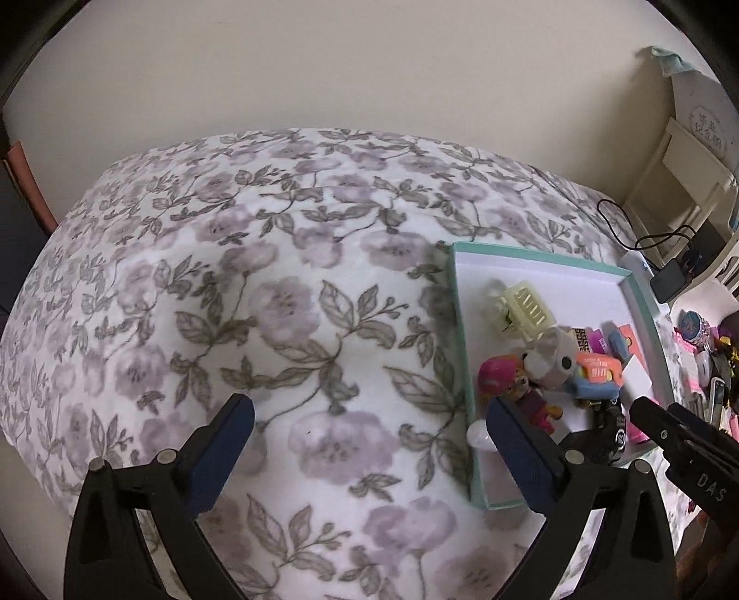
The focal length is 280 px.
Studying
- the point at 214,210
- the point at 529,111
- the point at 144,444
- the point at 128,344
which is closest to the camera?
the point at 144,444

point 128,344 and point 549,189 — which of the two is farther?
point 549,189

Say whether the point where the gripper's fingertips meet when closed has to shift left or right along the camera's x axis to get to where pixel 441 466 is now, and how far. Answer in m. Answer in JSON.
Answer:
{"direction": "right", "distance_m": 0.055}

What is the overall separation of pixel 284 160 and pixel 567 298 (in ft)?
1.409

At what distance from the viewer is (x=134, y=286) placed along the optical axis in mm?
252

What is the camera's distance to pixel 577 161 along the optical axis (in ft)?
1.330

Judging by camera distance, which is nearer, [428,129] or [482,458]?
[482,458]

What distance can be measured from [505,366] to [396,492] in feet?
0.400

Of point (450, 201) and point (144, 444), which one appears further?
point (450, 201)

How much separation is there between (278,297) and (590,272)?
366 millimetres

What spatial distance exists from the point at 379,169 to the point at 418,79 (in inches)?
8.18

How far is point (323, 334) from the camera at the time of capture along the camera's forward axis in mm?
237

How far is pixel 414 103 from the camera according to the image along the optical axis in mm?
389

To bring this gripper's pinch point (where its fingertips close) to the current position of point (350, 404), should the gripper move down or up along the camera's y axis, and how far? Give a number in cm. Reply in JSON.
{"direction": "down", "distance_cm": 3.1}

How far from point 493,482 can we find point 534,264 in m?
0.227

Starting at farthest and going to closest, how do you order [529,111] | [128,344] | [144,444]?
[529,111]
[128,344]
[144,444]

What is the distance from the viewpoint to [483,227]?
1.016 ft

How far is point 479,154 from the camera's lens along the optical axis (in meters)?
0.410

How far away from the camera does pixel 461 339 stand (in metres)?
0.216

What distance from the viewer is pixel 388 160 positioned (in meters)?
0.375

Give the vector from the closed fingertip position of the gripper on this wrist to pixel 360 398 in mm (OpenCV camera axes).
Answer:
(-6, 27, 82)

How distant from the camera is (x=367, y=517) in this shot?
167mm

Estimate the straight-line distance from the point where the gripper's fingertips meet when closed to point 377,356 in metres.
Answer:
0.100

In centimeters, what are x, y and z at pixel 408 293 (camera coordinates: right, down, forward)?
(3.7, -2.2, 26.1)

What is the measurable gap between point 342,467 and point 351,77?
0.552m

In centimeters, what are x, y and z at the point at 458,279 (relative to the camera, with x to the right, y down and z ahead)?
(8.9, -3.7, 26.8)

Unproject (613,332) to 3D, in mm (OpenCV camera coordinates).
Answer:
(289, 18, 243)
